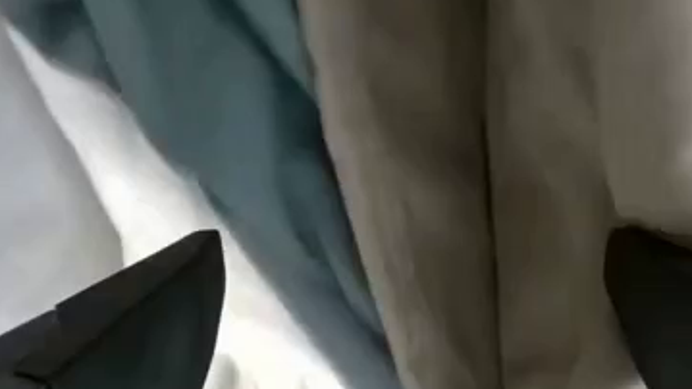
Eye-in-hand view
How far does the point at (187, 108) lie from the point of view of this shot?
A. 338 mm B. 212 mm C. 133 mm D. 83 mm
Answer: C.
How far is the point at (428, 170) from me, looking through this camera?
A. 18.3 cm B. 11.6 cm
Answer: B.
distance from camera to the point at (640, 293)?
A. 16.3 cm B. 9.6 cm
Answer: B.
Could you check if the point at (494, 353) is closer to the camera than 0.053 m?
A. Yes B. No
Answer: B.
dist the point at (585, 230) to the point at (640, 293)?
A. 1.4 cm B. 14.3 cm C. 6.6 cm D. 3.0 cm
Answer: A.
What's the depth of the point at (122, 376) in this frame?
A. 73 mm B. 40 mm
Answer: A.
